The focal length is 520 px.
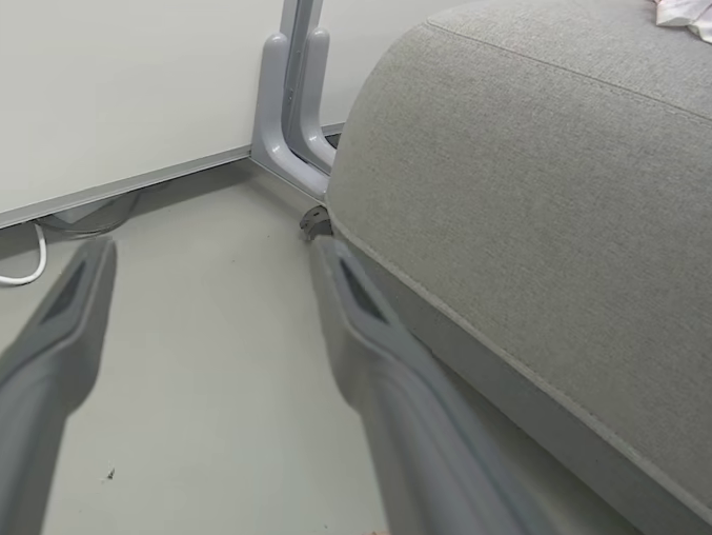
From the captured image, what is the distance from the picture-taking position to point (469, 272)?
0.454 meters

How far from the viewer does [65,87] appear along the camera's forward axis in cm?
47.4

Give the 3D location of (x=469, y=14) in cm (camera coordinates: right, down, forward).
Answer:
(9.8, -21.9, 45.7)

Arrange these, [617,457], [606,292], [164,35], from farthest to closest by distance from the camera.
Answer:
[164,35], [617,457], [606,292]

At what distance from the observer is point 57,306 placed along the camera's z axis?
0.259 feet

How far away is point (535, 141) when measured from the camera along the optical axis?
390mm

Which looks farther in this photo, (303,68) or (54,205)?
(303,68)

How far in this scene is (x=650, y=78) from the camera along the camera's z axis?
0.368 m

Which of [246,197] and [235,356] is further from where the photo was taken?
[246,197]

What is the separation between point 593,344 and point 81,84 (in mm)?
517

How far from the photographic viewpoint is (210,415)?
480 mm

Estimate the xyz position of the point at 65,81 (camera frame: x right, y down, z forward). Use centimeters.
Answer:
(-29.8, -19.4, 47.0)

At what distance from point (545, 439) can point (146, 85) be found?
0.529 meters

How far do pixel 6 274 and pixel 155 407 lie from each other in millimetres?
257

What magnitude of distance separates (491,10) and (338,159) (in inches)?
7.55

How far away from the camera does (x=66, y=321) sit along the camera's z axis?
2.96 inches

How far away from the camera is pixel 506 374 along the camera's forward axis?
1.559 ft

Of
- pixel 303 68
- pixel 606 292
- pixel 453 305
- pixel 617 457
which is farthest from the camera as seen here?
pixel 303 68

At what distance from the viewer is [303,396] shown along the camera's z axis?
52.5 centimetres

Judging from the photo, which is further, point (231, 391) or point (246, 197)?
point (246, 197)

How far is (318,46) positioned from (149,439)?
0.558 meters

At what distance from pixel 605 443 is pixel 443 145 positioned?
0.248 metres

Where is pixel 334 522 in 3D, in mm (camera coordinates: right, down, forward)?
(-19, 206, 442)
